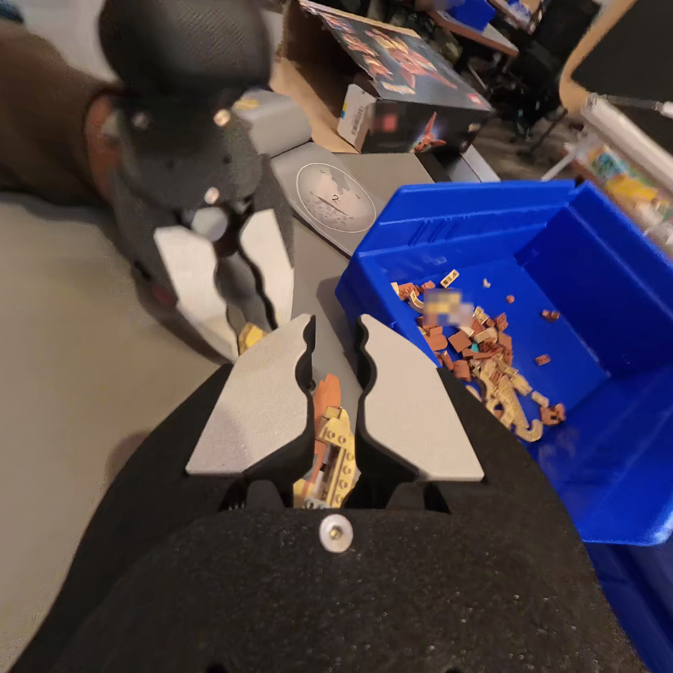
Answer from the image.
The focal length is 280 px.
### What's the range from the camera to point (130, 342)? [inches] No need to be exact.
Depth: 8 inches.

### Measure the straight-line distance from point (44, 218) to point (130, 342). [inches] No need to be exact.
It comes to 5 inches.

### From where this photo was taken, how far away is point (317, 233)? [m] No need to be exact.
That's 0.32 meters.

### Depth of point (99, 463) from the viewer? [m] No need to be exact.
Somewhere near 0.17 meters.

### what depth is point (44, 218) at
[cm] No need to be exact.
Somewhere near 23 centimeters.

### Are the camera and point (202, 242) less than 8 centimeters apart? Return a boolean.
False

